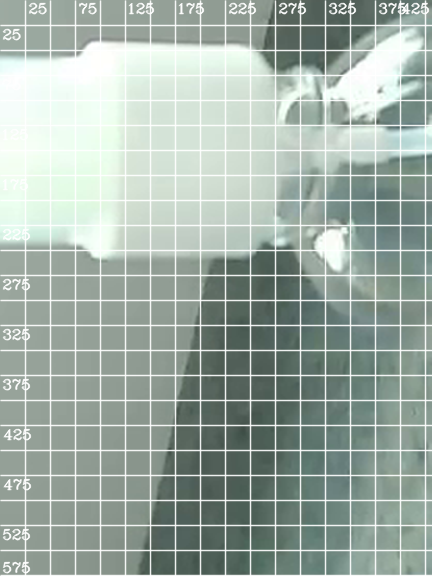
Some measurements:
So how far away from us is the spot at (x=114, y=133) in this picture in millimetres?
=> 92 mm
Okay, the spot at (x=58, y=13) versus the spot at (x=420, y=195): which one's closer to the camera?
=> the spot at (x=420, y=195)
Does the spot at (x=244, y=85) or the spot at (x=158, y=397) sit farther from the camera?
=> the spot at (x=158, y=397)
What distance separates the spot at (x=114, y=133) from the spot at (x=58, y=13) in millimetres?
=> 369 mm
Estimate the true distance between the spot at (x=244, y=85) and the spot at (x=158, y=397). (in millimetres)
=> 410 mm
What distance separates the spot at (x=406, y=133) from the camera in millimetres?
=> 102 mm
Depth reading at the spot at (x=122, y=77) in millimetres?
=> 94 mm
